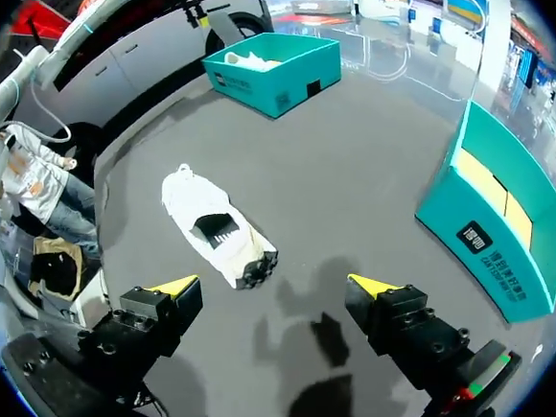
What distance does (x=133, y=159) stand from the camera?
55.6 centimetres

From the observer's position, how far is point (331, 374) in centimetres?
21.6

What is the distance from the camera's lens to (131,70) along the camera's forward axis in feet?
4.627

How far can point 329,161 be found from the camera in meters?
0.398

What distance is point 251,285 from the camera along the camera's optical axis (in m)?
0.299

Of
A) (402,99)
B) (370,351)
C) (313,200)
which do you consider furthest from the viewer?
(402,99)

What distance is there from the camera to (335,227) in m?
0.330

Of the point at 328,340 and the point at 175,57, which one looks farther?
the point at 175,57

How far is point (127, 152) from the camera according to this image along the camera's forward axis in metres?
0.593

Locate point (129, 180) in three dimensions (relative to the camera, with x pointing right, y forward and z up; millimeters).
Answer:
(-456, 503, 85)

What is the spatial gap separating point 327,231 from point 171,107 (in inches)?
30.60

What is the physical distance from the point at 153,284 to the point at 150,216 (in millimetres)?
168

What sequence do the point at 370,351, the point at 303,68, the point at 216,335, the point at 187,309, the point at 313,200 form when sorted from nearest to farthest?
the point at 187,309 → the point at 370,351 → the point at 216,335 → the point at 313,200 → the point at 303,68

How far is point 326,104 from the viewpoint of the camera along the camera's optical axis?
491 mm

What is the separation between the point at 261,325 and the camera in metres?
0.274

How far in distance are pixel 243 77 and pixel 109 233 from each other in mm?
560

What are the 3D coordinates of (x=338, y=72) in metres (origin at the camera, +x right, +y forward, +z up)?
(0.194, 0.515, 0.427)

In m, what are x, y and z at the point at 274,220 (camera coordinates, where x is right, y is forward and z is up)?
(-0.006, 0.357, -0.022)

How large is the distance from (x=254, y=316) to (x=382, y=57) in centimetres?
95.2

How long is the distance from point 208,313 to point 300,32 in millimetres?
1058

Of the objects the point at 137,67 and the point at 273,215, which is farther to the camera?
the point at 137,67

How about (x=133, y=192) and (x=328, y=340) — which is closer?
(x=328, y=340)

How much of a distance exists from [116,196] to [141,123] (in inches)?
16.42
